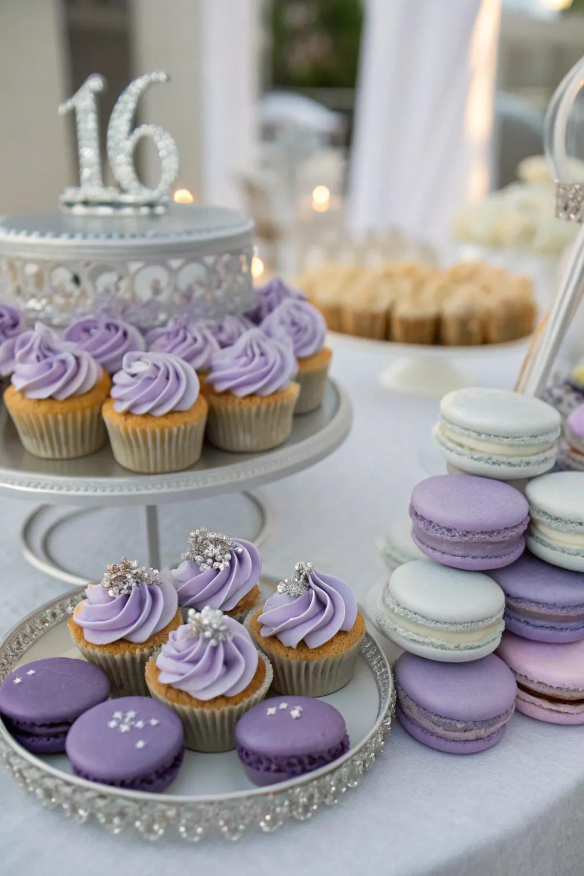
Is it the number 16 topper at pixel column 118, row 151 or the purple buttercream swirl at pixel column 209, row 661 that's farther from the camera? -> number 16 topper
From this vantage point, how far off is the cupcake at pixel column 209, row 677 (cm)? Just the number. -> 50.4
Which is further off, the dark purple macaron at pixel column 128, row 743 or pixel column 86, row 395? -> pixel column 86, row 395
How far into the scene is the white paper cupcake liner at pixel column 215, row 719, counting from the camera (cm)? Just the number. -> 50.5
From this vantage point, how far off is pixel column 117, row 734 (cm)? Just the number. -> 49.0
